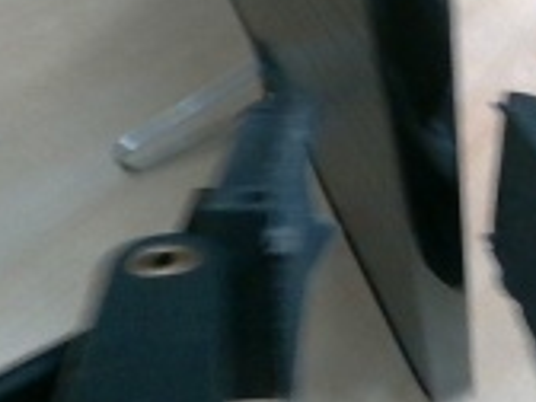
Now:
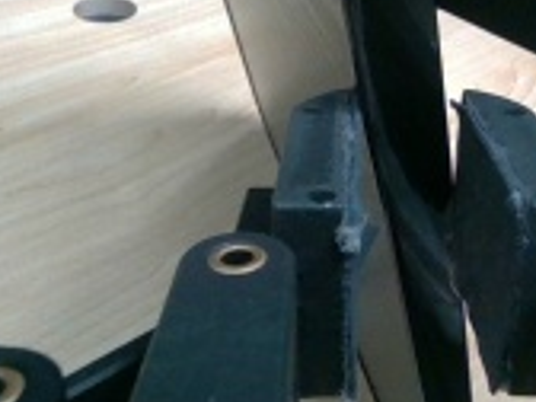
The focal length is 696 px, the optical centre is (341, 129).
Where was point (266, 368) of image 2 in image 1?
on the gripper
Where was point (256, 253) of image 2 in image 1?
on the gripper
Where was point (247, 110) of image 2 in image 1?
out of view
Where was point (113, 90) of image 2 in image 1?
out of view
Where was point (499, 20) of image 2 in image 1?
out of view
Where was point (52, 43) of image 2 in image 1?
out of view
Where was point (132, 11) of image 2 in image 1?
out of view
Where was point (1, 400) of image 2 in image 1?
on the gripper
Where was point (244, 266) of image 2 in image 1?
on the gripper
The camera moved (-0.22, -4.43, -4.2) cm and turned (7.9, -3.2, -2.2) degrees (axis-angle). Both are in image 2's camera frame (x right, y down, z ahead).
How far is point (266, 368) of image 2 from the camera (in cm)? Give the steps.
Same point in image 1: it moves with the camera, so can't triangulate
Depth ≈ 5.7 cm
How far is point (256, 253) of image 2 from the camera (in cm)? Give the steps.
Same point in image 1: it moves with the camera, so can't triangulate
Depth ≈ 7.3 cm
